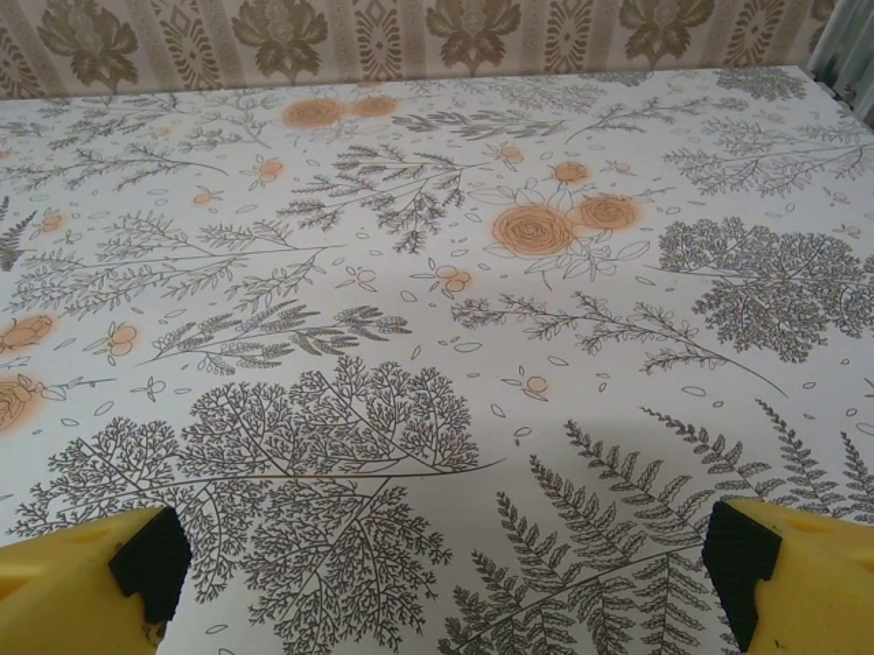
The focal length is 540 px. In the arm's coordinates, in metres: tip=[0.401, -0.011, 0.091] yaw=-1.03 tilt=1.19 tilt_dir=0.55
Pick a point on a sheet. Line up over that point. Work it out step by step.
Sheet: pixel (444, 348)
Spot straight below the gripper: (456, 638)
Offset right in the picture ≈ -0.001 m
Offset up in the picture ≈ 0.105 m
Picture right, in the arm's axes = (cos(yaw), sin(yaw)) = (cos(-1.03), sin(-1.03)) = (0.515, -0.857)
Picture up, in the arm's axes = (-sin(yaw), cos(yaw)) = (0.857, 0.515)
Move = offset right × picture right + offset up × picture up = -0.001 × (0.515, -0.857) + 0.105 × (0.857, 0.515) = (0.089, 0.055) m
Goal = tip + move = (0.401, -0.011) + (0.089, 0.055) = (0.490, 0.044) m
Length of the move = √(0.089² + 0.055²) = 0.105 m
Lined up already (within 0.02 m)? 0.105 ≥ 0.02, so no
